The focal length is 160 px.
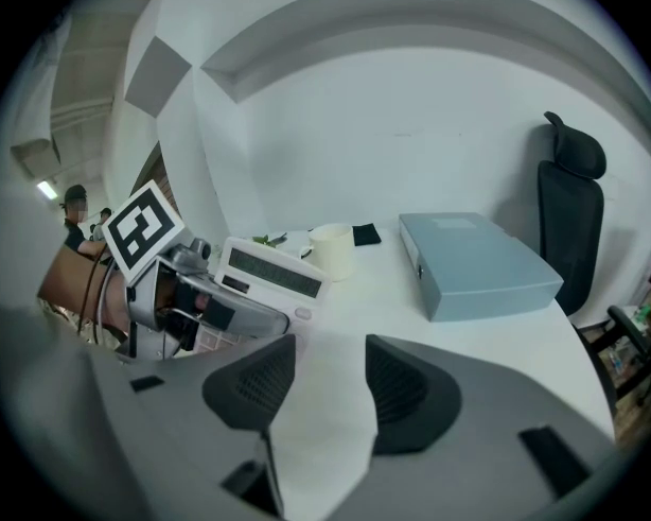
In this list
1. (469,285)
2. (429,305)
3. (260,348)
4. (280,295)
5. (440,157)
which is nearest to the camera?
(260,348)

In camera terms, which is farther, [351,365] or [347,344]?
[347,344]

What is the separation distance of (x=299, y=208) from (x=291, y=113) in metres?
0.35

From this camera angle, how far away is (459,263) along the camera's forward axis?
0.660 ft

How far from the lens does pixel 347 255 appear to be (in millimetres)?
284

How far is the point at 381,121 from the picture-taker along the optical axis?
1.208 ft

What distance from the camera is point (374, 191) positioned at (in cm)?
48.8

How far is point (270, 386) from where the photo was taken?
0.253 ft

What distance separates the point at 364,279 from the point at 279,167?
1.701 ft

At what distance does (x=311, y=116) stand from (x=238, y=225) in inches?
18.27

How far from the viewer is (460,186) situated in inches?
15.09

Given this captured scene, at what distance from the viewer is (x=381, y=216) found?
52.3 centimetres

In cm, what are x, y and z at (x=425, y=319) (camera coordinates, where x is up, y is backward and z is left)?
(-8.8, -20.4, -14.6)

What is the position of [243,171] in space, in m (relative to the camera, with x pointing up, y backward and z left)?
(0.349, -0.540, 0.327)

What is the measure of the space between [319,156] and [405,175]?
0.29m

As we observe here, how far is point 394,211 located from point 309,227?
1.086 ft

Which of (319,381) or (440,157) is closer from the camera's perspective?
(319,381)

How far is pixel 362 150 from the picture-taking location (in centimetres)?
43.3

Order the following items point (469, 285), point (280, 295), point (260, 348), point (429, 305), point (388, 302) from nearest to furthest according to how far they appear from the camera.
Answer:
point (260, 348) < point (280, 295) < point (469, 285) < point (429, 305) < point (388, 302)

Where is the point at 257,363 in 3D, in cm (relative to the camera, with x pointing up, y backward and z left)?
(-5.1, -6.9, 3.4)

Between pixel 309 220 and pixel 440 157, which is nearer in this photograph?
pixel 440 157

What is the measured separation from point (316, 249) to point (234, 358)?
0.748 ft

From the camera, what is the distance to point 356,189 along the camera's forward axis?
0.50 meters
